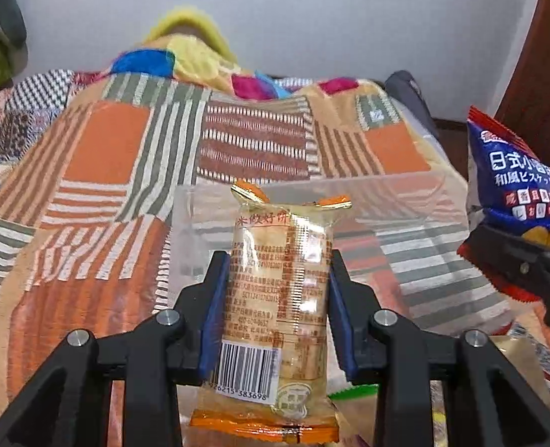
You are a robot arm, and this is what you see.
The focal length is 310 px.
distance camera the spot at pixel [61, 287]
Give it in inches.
Roughly 9 inches.
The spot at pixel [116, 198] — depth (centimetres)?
Roughly 38 centimetres.
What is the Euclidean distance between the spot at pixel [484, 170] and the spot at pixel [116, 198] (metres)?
Roughly 0.41 metres.
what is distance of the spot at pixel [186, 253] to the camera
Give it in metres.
Roughly 0.21 metres.
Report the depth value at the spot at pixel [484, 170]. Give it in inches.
Roughly 5 inches.
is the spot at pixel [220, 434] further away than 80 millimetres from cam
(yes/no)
Yes.
